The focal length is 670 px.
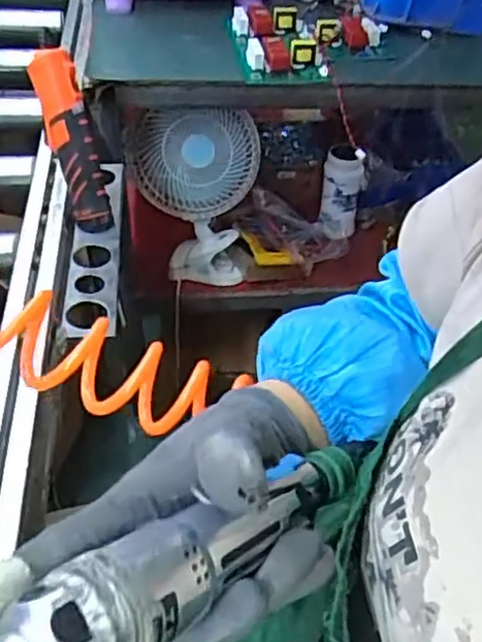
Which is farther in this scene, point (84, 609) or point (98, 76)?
point (98, 76)

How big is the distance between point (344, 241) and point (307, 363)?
0.891 metres

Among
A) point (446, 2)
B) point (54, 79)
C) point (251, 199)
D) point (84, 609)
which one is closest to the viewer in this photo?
point (84, 609)

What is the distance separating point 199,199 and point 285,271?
0.209 metres

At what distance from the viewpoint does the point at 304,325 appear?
15.33 inches

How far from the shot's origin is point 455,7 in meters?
1.019

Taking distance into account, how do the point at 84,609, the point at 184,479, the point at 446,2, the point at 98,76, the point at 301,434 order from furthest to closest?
the point at 446,2 → the point at 98,76 → the point at 301,434 → the point at 184,479 → the point at 84,609

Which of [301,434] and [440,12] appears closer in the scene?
[301,434]

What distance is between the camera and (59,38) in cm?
112.5

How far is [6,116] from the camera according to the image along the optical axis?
928 mm

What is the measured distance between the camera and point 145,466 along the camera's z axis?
0.298 metres

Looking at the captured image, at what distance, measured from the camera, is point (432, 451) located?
0.275 meters

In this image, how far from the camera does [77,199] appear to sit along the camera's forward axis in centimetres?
74.5

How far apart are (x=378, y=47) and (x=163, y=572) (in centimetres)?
93.0

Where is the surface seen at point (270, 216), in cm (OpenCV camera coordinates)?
(5.5, -18.9, 120.8)

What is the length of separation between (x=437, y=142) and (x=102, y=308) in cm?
102.6

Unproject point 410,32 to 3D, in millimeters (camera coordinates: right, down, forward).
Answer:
(265, -452, 1023)

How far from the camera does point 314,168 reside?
1391 mm

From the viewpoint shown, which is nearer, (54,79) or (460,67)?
(54,79)

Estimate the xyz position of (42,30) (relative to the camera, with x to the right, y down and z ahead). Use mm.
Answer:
(-321, -474, 1116)

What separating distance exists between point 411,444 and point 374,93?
2.515 ft

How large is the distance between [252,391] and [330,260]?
907 millimetres

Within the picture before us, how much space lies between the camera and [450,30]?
3.406ft
